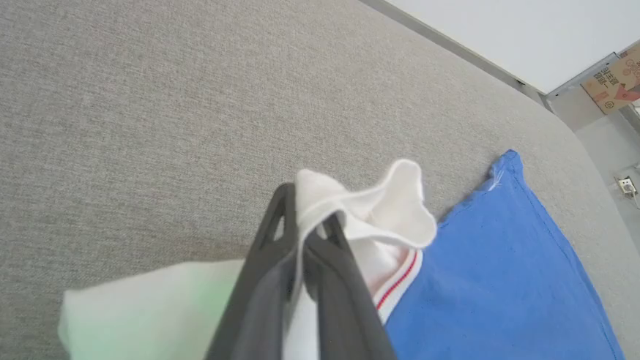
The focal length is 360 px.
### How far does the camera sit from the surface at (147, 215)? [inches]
It's about 6.2 inches away.

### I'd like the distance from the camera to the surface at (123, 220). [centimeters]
Roughly 15.0 centimeters.

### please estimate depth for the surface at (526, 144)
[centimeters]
46.1 centimeters.

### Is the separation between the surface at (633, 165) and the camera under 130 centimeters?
No.

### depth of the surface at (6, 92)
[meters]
I'd say 0.142 meters.

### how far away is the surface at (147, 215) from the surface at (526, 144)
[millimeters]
Approximately 453 millimeters.

